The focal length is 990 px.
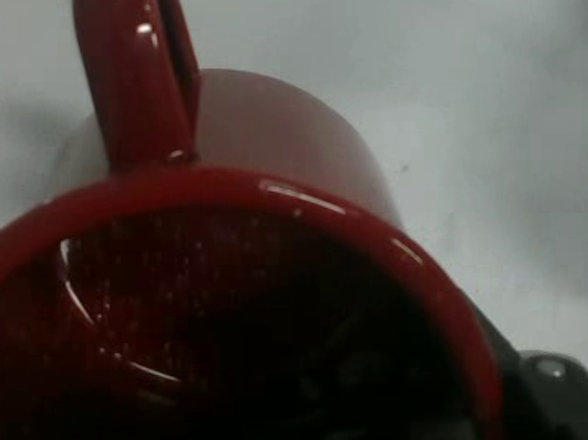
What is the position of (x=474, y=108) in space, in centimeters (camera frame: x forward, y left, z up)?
(28.2, -5.1, 3.2)

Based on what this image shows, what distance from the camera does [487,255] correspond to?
28.9cm

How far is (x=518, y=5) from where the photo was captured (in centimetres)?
27.7

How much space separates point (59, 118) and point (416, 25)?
10.8 cm

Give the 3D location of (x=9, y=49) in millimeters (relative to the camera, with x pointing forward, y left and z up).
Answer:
(288, 84, 50)

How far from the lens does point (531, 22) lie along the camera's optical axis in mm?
277

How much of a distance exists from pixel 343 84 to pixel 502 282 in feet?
0.241

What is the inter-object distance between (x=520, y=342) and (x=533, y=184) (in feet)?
0.153

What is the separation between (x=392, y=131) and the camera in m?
0.285

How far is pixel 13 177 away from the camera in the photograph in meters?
0.294

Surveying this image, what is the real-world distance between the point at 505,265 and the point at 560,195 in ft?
0.084

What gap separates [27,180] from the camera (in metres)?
0.294

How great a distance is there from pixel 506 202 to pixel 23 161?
14.2 centimetres

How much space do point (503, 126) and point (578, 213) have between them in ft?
0.107

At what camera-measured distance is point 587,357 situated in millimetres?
292

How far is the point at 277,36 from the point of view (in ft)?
0.926

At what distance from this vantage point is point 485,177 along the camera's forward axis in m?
0.285

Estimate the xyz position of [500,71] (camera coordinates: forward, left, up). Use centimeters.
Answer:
(28.0, -5.8, 4.2)
